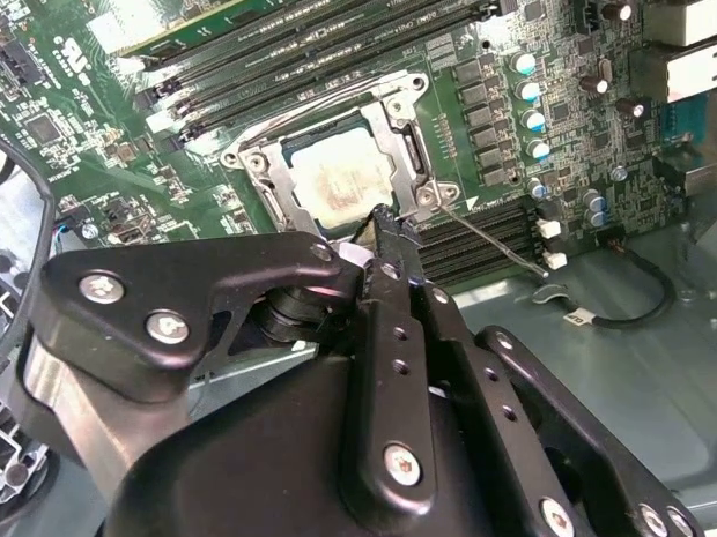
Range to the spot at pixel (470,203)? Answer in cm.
23.5 cm
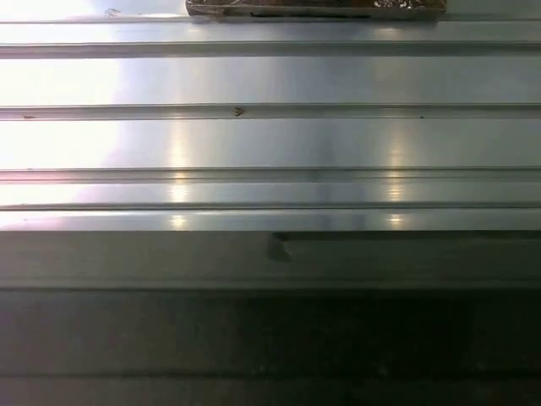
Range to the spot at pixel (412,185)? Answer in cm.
21.9 cm
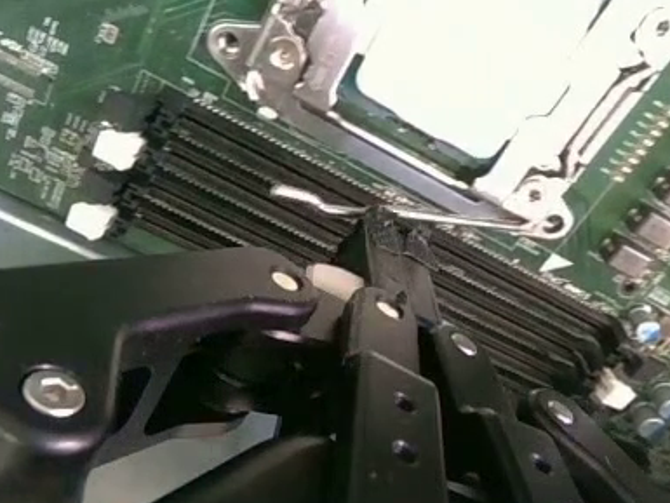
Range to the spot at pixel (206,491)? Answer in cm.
7.2 cm
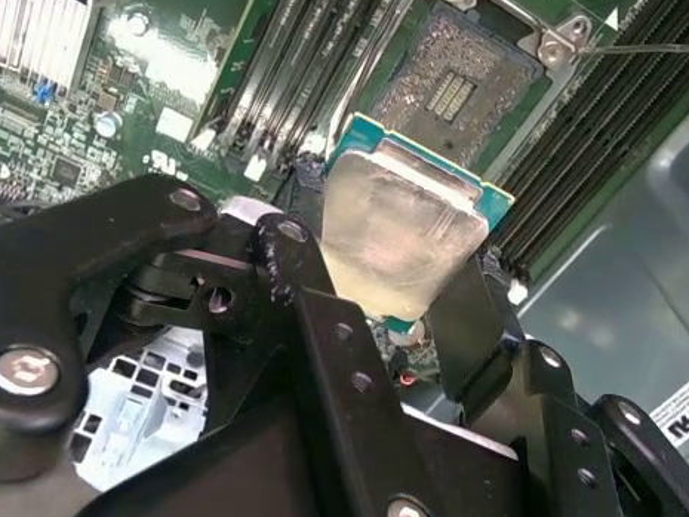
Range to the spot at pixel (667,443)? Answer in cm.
10.6 cm
